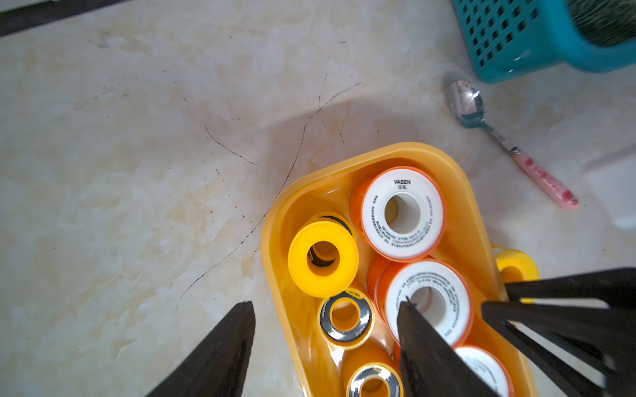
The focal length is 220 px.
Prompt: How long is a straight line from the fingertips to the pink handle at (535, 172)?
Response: 26.0 cm, roughly.

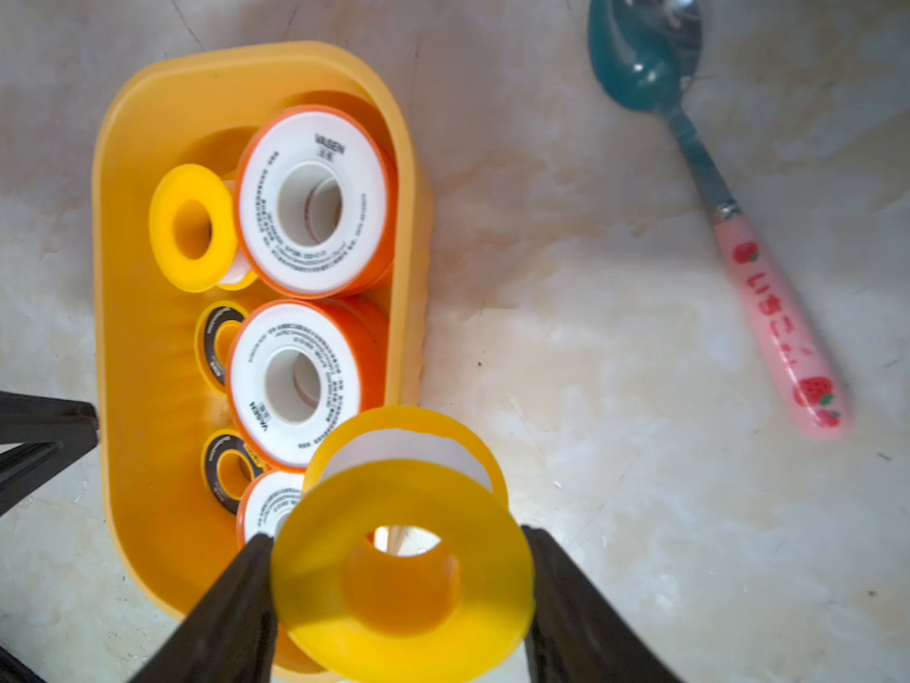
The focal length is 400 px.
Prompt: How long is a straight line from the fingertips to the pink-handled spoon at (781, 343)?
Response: 15.4 cm, roughly.

